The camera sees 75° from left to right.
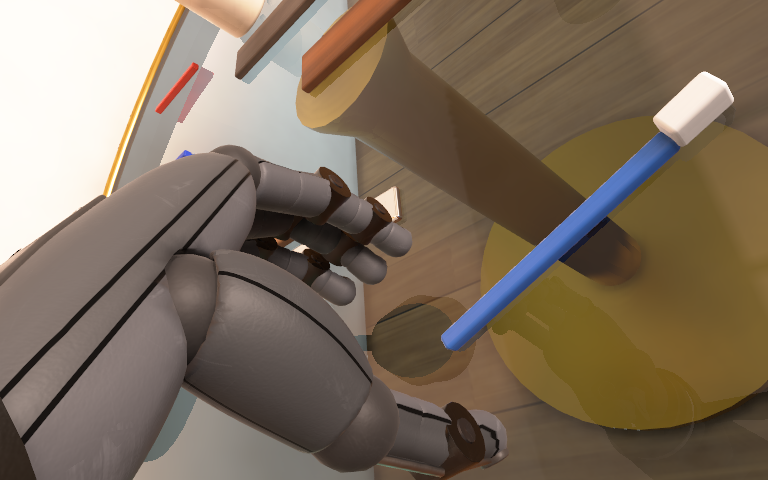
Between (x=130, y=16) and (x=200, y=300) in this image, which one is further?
(x=130, y=16)

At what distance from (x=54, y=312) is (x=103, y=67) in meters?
1.188

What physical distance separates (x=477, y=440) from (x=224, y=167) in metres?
0.083

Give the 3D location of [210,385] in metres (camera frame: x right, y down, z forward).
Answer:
(-0.027, 0.023, 0.078)

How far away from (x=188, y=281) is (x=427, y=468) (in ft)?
0.209

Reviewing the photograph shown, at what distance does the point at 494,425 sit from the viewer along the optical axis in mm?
125

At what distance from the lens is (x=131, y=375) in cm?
6.3

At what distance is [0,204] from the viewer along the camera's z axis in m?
0.804

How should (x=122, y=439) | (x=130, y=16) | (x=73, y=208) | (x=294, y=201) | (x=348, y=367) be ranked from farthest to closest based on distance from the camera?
1. (x=130, y=16)
2. (x=73, y=208)
3. (x=294, y=201)
4. (x=348, y=367)
5. (x=122, y=439)

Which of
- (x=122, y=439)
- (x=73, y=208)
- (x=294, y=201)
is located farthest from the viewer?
(x=73, y=208)

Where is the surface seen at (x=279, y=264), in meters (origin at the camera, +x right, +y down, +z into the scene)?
(-0.035, 0.008, 0.168)

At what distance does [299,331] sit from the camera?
81mm

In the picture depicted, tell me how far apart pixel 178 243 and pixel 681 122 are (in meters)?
0.164

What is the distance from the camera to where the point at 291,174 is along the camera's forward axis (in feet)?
0.436

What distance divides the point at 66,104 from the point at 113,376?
3.602ft

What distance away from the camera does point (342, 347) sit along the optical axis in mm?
87

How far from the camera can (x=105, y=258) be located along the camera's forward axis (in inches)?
2.76

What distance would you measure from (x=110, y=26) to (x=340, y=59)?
98.5 centimetres

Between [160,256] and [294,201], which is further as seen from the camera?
[294,201]

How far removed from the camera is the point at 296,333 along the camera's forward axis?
3.17 inches

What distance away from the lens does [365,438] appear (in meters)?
0.089

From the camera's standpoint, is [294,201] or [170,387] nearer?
[170,387]

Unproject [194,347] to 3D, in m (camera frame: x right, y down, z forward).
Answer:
(-0.029, 0.017, 0.077)
